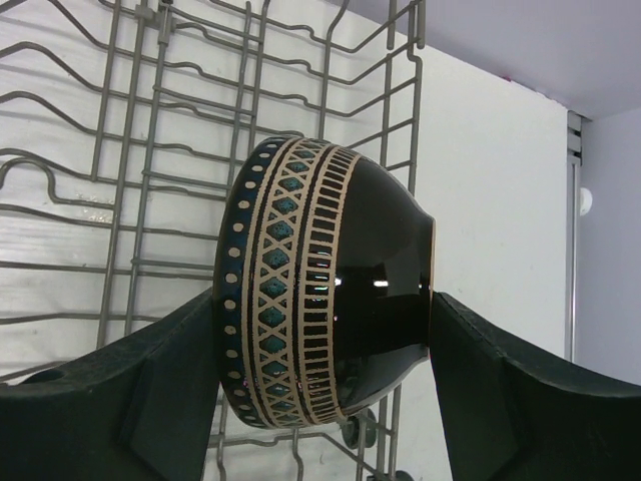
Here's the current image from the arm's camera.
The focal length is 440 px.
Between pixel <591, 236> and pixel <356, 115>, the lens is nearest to pixel <356, 115>.
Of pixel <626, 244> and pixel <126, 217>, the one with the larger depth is pixel <626, 244>.
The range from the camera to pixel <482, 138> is 455 mm.
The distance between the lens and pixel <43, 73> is 269 mm.
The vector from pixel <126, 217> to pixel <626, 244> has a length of 562 mm.
